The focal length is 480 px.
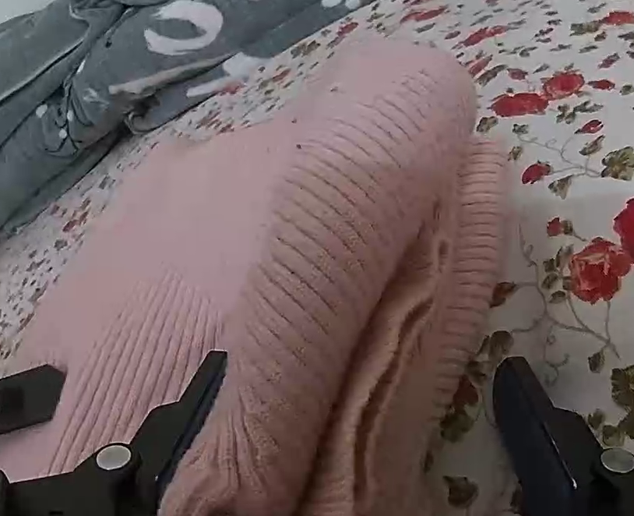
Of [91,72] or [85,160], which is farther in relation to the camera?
[85,160]

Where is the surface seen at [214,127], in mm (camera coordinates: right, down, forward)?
(-98, -121, 434)

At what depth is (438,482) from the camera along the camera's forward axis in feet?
0.318

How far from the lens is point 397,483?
0.088 m

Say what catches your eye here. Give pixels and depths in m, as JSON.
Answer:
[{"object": "sweater", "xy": [298, 242], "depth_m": 0.085}]

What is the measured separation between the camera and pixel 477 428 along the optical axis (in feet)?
0.325

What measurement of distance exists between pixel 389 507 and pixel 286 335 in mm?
41

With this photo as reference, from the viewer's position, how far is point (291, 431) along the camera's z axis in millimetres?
79

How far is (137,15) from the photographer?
1.593ft

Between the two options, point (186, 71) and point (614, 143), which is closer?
point (614, 143)

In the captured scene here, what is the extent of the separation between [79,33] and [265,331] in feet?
2.121

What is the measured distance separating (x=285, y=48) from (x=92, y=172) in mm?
350

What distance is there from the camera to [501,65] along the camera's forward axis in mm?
205

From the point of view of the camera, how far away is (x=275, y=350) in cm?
8.0

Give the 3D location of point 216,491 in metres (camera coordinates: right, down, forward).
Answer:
(-0.017, 0.038, 0.071)

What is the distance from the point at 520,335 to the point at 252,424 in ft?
0.217

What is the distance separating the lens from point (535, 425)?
78 millimetres

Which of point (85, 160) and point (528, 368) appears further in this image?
point (85, 160)
